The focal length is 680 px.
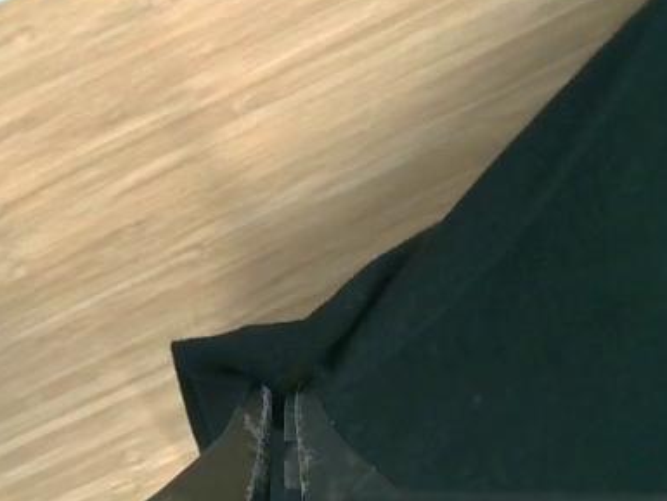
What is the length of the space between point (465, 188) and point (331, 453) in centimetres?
16.1

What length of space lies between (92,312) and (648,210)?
19.6 cm

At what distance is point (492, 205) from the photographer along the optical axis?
0.23m

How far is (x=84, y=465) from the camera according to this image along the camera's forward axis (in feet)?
0.80

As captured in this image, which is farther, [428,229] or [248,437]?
[428,229]

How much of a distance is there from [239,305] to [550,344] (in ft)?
0.36

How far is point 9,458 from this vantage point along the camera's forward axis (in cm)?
24.3

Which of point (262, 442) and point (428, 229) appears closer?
point (262, 442)

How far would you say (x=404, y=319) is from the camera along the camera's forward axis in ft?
0.73

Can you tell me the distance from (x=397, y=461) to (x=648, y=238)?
4.43 inches

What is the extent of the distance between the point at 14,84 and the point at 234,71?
80 mm

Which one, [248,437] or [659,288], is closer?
[248,437]

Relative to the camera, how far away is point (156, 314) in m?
0.24

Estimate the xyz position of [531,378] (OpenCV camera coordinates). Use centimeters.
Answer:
(6.7, 4.4, 23.2)

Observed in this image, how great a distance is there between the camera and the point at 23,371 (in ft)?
0.80

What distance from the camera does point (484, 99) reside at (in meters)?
0.25

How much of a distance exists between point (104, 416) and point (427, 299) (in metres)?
0.12

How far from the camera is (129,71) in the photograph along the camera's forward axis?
0.804ft

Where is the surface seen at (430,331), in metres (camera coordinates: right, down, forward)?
(0.032, 0.028, 0.230)

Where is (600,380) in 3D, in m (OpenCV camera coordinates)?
(0.091, 0.045, 0.233)

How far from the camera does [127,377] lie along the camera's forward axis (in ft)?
0.80
